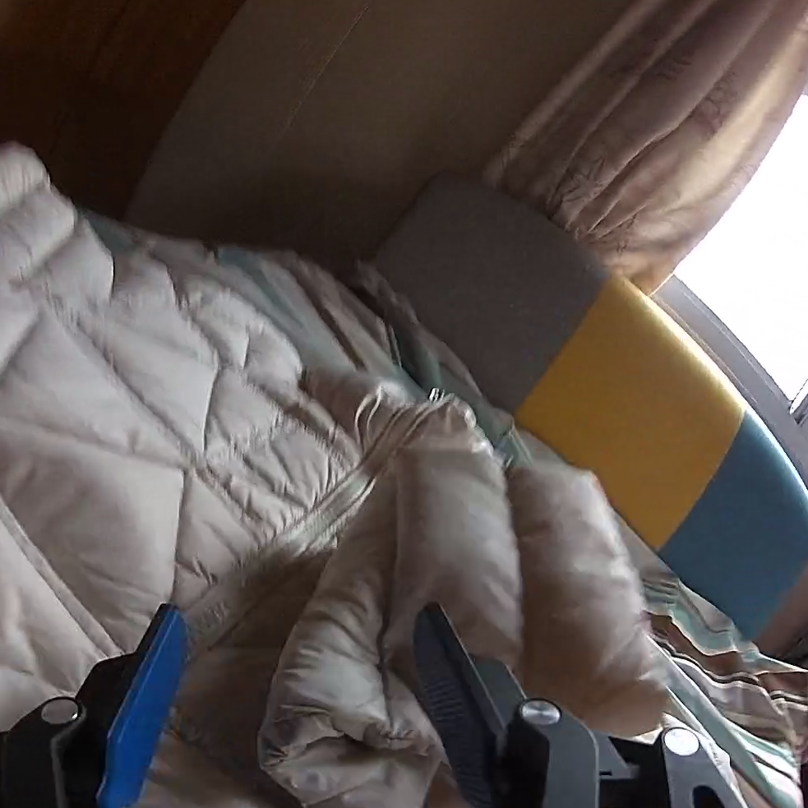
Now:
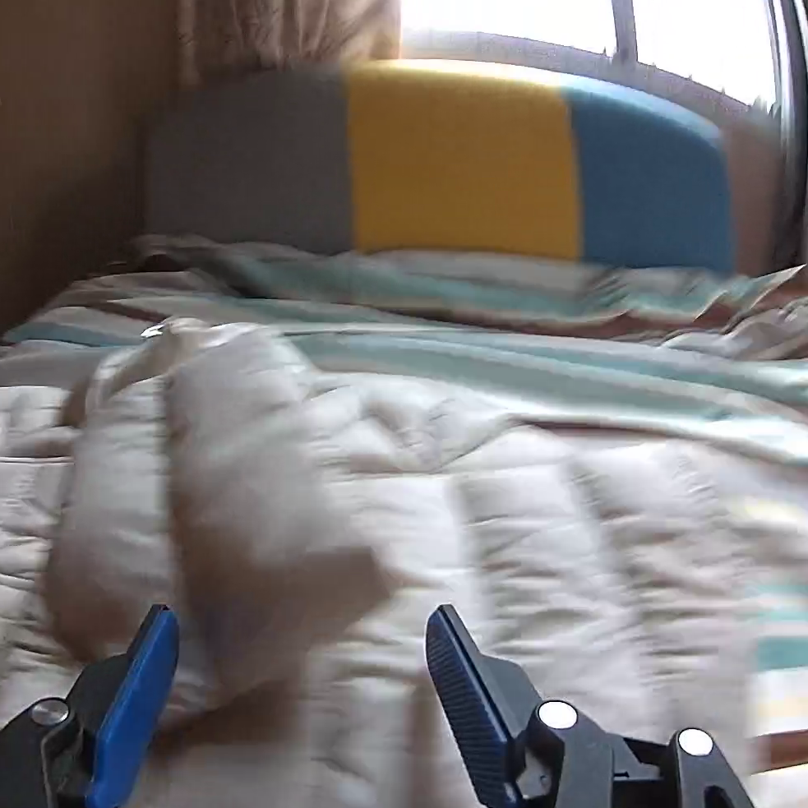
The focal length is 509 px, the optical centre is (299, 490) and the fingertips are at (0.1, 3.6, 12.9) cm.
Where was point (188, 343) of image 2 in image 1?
[469, 432]
